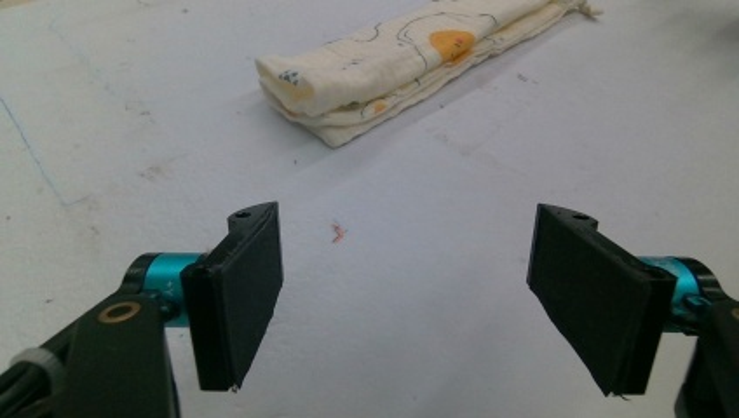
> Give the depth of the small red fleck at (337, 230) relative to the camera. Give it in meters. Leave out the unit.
0.182
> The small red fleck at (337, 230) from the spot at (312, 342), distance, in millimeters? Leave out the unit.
54
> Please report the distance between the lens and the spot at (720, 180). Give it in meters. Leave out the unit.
0.218
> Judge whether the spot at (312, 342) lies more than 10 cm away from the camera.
yes
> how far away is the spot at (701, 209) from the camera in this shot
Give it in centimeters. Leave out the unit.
20.2
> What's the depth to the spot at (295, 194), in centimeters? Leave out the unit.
19.6
